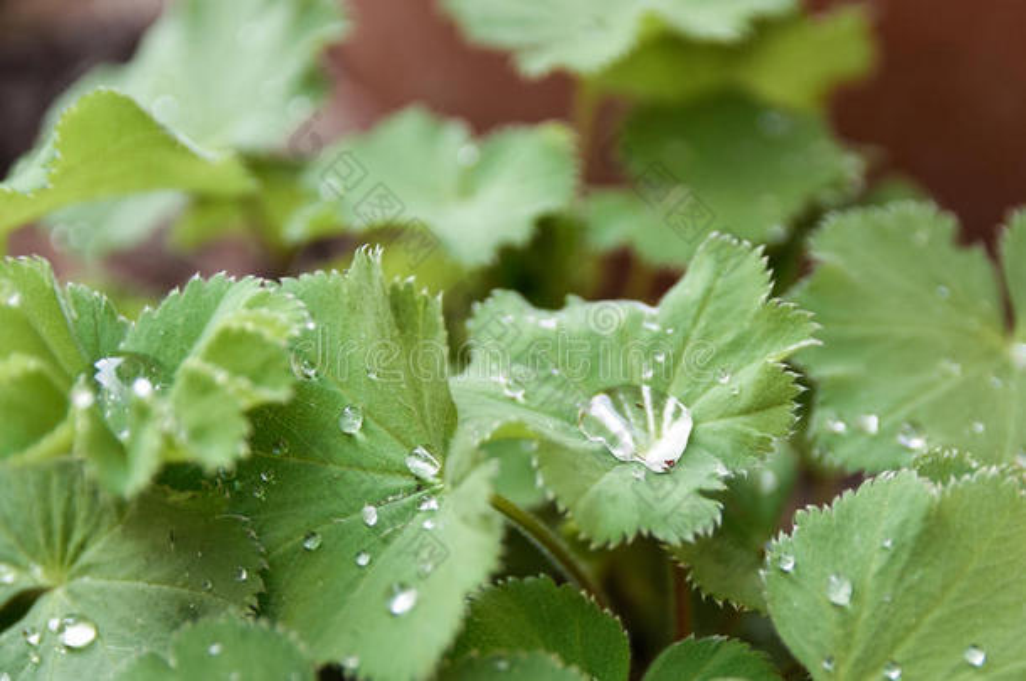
Distance from the clear water bead at column 638, row 426 to the green leaf at column 628, row 357, in cm?
0.9
So how long's the clear water bead at column 638, row 426, in cm?
1.3
From the camera, how far is the clear water bead at column 638, row 426, in cm?
18.1
